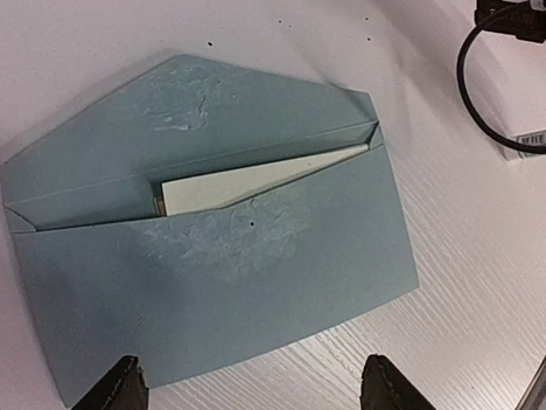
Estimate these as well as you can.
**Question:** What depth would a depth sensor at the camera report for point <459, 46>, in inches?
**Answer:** 11.1 inches

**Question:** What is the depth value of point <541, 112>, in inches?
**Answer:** 12.3 inches

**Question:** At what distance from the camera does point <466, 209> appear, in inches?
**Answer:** 10.4 inches

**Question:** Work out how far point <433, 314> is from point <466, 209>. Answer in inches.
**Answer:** 3.1 inches

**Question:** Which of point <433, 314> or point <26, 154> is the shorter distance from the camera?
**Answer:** point <26, 154>

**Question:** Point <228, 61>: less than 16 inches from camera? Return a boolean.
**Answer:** true

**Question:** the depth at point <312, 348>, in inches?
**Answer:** 8.6 inches

